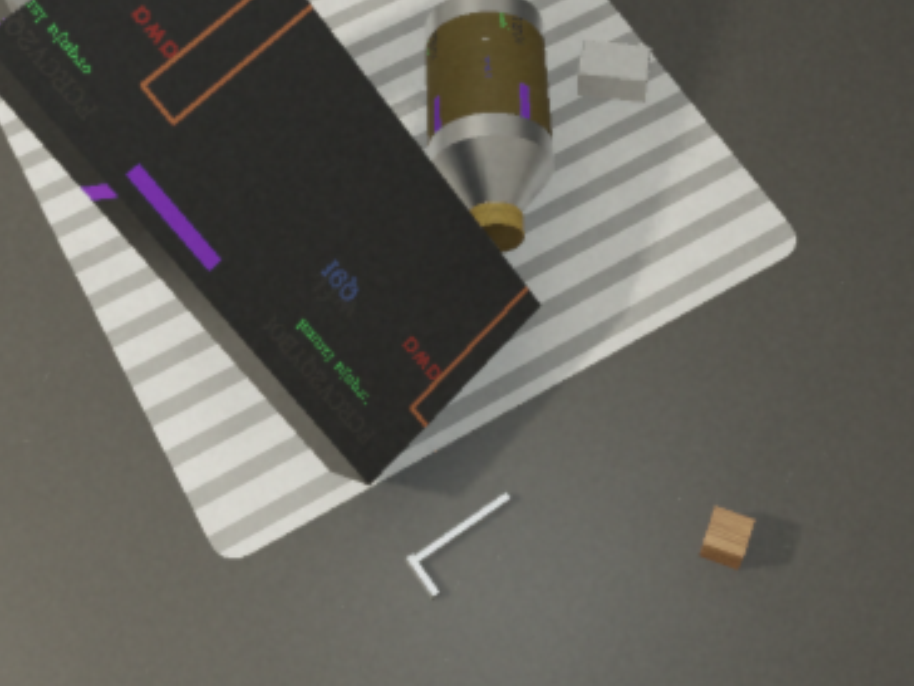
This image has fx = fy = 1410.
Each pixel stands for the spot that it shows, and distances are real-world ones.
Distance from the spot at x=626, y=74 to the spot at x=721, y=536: 26.8 centimetres
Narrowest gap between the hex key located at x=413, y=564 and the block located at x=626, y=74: 24.2 centimetres
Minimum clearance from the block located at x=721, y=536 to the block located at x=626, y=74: 24.7 centimetres
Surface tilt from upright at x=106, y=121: 48°
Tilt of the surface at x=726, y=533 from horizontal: 1°
